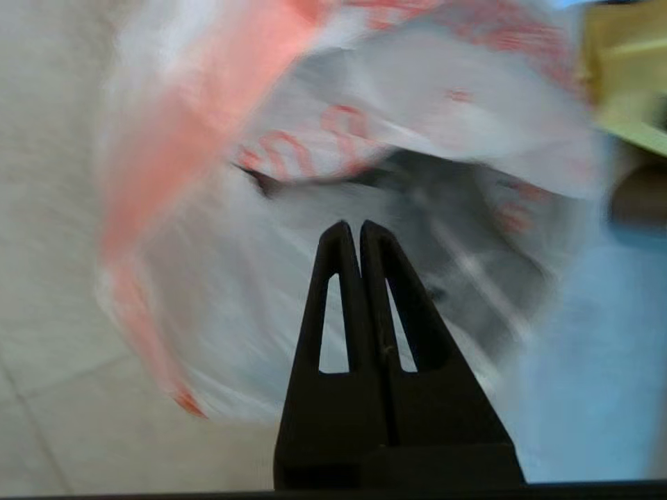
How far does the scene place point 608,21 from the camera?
0.57 metres

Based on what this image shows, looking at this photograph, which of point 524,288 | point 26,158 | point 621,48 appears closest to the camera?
point 524,288

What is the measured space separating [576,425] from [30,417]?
34.29 inches

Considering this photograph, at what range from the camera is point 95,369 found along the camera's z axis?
43.4 centimetres

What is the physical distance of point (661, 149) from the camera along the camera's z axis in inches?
24.83

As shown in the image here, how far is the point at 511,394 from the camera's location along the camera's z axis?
0.73 metres

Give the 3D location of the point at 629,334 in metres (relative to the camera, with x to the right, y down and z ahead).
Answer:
(0.564, 0.161, 0.863)

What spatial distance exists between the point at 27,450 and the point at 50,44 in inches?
14.84

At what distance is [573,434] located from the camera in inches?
32.99

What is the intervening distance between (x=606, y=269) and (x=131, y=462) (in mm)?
797

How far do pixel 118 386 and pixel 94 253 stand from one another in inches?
5.54

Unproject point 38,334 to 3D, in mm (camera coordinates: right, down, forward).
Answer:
(-276, 79, 406)

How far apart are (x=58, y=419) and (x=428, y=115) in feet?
1.47

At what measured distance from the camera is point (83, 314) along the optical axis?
42.0 centimetres

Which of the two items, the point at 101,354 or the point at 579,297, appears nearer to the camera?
the point at 101,354

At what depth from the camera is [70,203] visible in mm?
398

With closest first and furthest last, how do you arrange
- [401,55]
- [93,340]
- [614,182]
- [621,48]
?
[401,55], [93,340], [621,48], [614,182]

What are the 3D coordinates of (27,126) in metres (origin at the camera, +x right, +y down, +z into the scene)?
(-0.261, -0.105, 0.372)

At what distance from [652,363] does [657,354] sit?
2.3 centimetres

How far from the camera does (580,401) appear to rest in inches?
32.50

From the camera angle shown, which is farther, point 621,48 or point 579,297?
point 579,297

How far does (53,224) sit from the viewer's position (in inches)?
15.56
